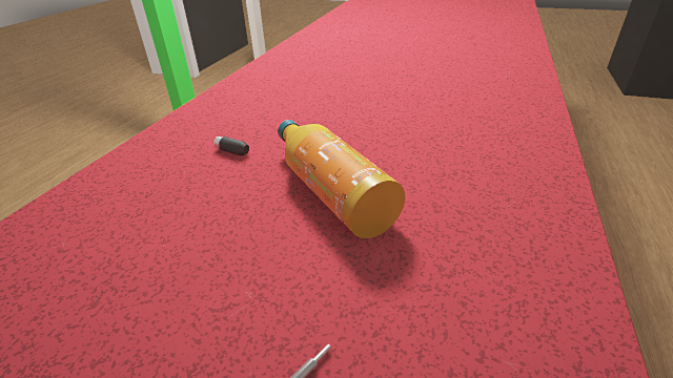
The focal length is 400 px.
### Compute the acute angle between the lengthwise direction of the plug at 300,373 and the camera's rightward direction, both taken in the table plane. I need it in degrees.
approx. 48 degrees

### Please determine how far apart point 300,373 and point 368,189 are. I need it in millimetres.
approx. 169 millimetres

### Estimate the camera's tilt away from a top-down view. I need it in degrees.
approx. 55 degrees

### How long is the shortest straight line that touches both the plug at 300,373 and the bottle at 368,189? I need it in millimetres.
approx. 117 millimetres

